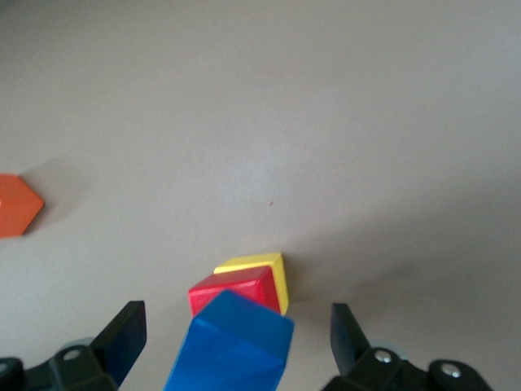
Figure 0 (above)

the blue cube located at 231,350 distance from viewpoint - 0.140 meters
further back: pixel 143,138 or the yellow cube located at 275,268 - pixel 143,138
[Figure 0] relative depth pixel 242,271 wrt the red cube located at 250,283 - 0.037 meters
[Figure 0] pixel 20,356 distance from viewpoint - 0.343 meters
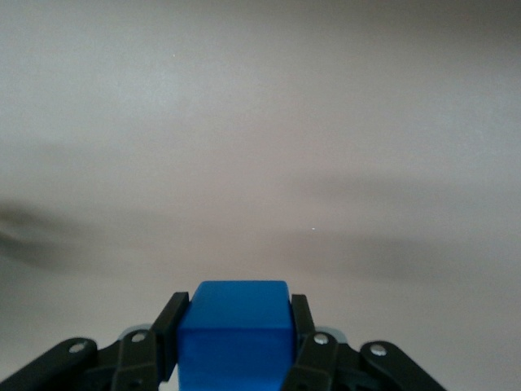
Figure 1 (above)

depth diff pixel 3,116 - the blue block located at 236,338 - 0.301 meters
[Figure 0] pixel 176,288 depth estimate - 0.310 meters
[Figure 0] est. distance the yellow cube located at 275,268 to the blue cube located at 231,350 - 0.113 meters
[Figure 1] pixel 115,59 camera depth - 0.403 meters
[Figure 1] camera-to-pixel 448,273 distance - 0.439 meters
